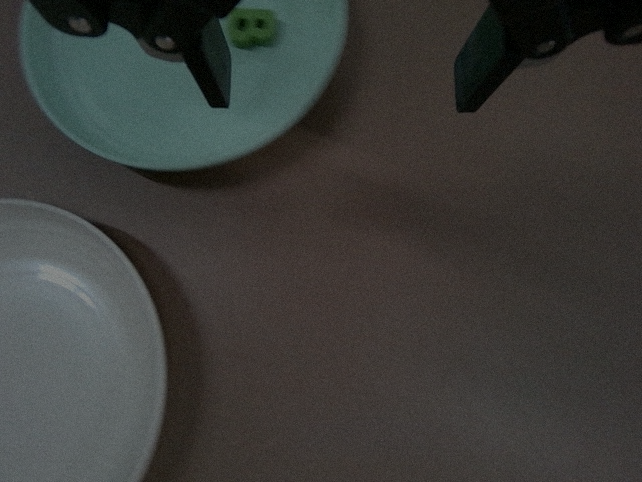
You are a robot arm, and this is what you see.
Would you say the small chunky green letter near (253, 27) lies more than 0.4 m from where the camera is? no
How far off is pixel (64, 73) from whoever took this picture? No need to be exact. 0.23 m
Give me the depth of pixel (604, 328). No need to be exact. 0.21 m
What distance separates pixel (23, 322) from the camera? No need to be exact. 0.22 m
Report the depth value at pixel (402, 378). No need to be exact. 0.21 m
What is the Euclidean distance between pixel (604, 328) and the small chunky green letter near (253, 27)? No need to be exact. 0.27 m
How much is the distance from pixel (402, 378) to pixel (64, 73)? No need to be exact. 0.27 m
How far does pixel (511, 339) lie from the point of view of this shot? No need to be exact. 0.21 m
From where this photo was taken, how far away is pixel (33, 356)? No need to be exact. 0.22 m
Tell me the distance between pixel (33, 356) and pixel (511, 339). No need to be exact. 0.27 m
